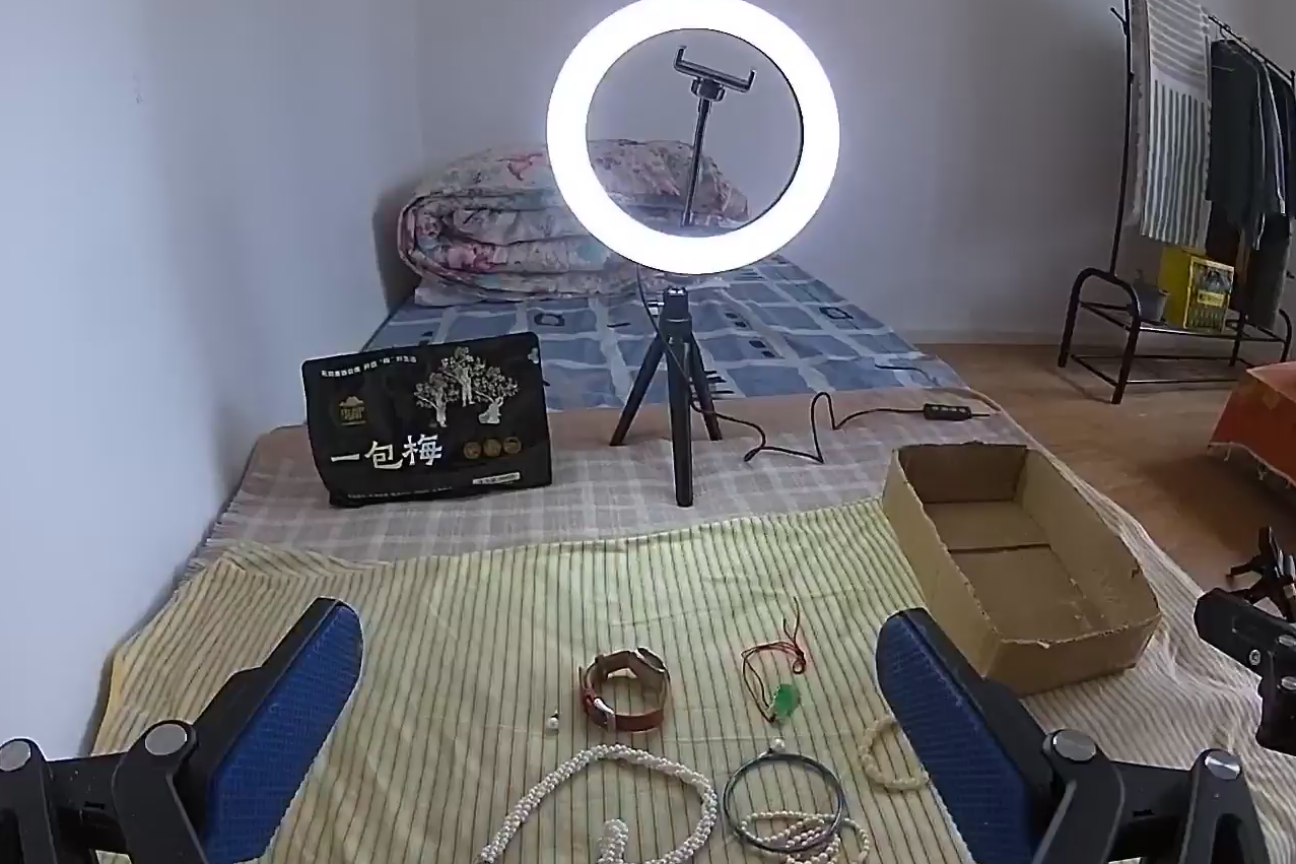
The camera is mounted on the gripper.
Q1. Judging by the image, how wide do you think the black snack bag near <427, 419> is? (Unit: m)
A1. around 0.145 m

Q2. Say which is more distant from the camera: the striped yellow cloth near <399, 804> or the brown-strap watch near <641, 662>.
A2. the brown-strap watch

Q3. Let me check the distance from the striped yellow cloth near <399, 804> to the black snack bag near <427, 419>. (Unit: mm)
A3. around 361 mm

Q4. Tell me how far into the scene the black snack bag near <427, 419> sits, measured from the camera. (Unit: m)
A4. around 0.577 m

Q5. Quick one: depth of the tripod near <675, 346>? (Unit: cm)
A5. around 59.2 cm

